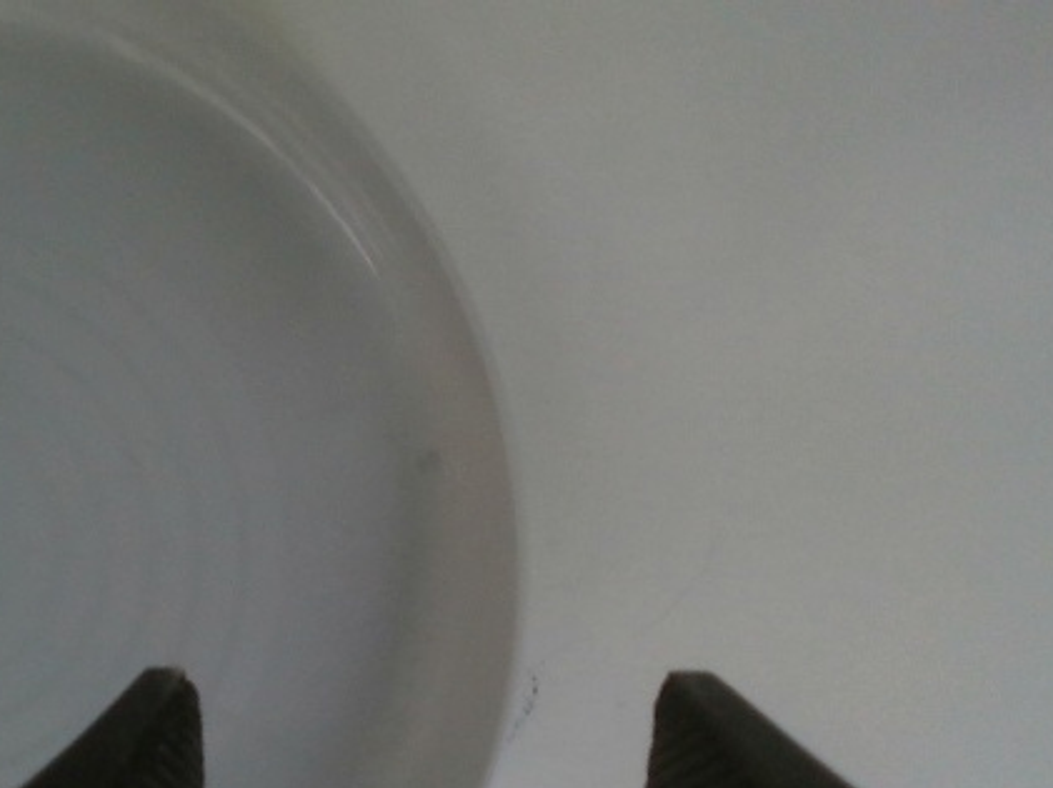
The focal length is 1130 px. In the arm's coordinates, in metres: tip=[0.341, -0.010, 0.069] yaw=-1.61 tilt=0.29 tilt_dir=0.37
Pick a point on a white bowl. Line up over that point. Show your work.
White bowl: at (31, 414)
Going straight down, the gripper lands at: (448, 626)
Gap right in the picture ≈ -0.065 m
Gap up in the picture ≈ 0.031 m
Picture right, in the arm's axes = (cos(yaw), sin(yaw)) = (cos(-1.61), sin(-1.61)) = (-0.039, -0.999)
Picture up, in the arm's axes = (-sin(yaw), cos(yaw)) = (0.999, -0.039)
Move = gap right · picture right + gap up · picture up = -0.065 · (-0.039, -0.999) + 0.031 · (0.999, -0.039) = (0.034, 0.064) m
Target = tip + move = (0.341, -0.010) + (0.034, 0.064) = (0.375, 0.054) m
Distance to move = √(0.034² + 0.064²) = 0.072 m
Lined up to begin with (within 0.02 m)? 0.072 ≥ 0.02, so no
